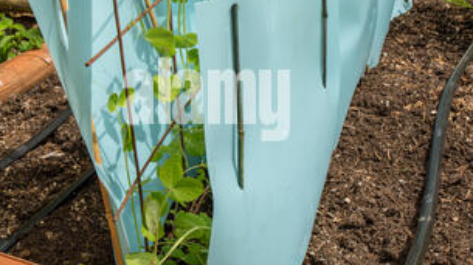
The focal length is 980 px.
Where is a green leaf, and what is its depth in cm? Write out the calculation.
Location: (154, 216)
Edge pixels: (152, 240), (155, 192)
Apparent size = √((155 − 152)² + (240 − 192)²) = 48 px
Real size ≈ 6.3 cm
Depth = focal length × real size / apparent size = 980 × 6.3 / 48 = 128.6 cm
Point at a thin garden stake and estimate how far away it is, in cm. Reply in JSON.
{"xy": [109, 213], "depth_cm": 129.6}
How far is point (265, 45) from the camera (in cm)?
126.6
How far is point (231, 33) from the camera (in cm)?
119.2
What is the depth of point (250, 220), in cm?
127.5
